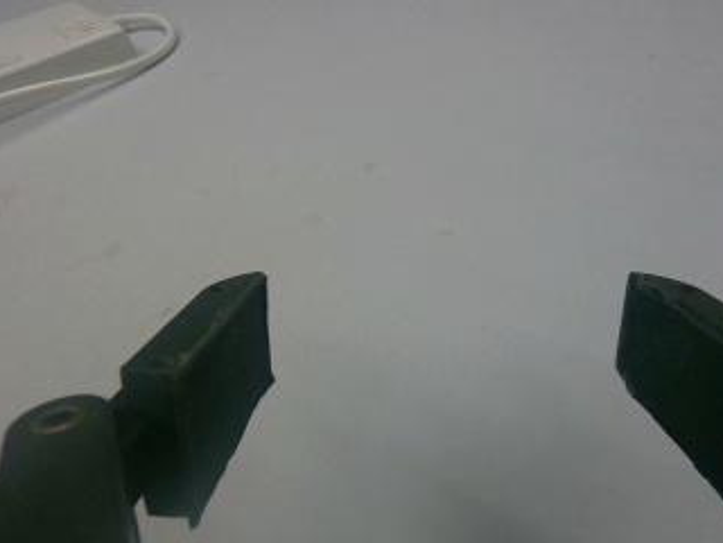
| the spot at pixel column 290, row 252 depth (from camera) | 20.7 cm |
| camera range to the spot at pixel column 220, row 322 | 7.7 cm |
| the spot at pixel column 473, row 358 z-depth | 16.0 cm |
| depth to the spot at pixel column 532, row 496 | 12.9 cm |
